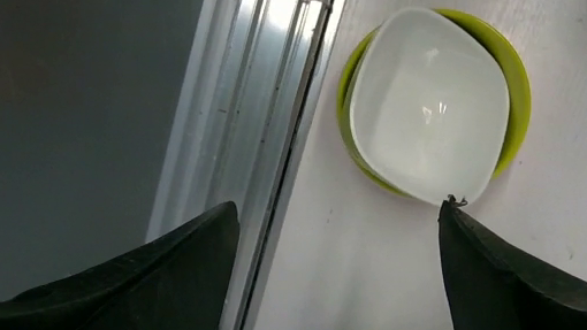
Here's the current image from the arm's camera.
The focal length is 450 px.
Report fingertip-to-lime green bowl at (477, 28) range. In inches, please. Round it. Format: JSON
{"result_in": 7}
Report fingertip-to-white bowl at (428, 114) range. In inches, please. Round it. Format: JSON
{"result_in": 6}
